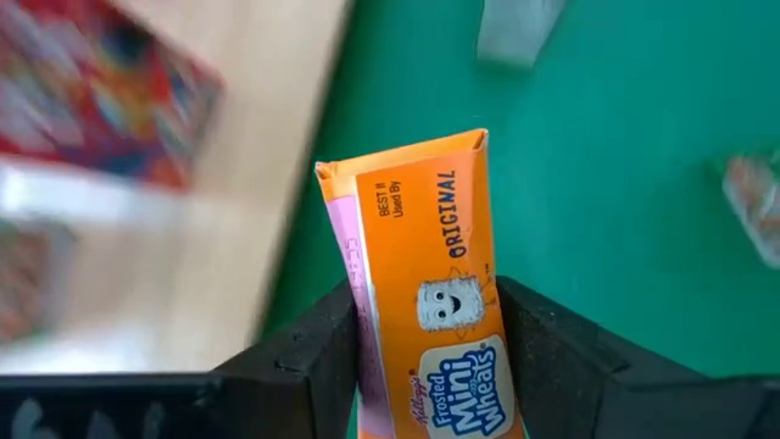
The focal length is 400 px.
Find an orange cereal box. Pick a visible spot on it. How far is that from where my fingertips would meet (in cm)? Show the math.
Where the fingertips would meet: at (429, 292), depth: about 11.0 cm
Orange cereal box: at (407, 196), depth: about 8.7 cm
Ahead = object depth - fingertip depth = 8.7 - 11.0 = -2.3 cm
Right of the fingertips: about -0.7 cm
Down from the fingertips: about -2.5 cm
Distance = sqrt(ahead^2 + right^2 + down^2) = sqrt((-2.3)^2 + (-0.7)^2 + (-2.5)^2) = 3.5 cm
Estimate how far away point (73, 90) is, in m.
0.150
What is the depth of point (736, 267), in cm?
23.5
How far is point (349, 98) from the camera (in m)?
0.271
